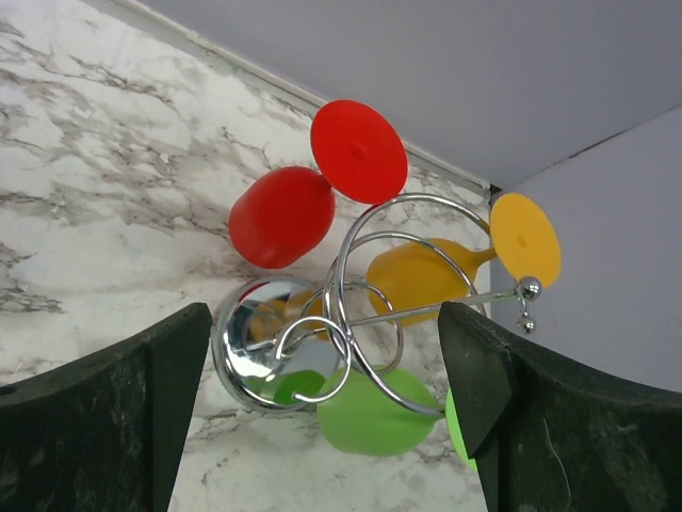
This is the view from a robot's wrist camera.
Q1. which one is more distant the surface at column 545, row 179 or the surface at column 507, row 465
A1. The surface at column 545, row 179

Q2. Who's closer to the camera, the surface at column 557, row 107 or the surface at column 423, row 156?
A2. The surface at column 557, row 107

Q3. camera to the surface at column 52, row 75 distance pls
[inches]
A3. 16 inches

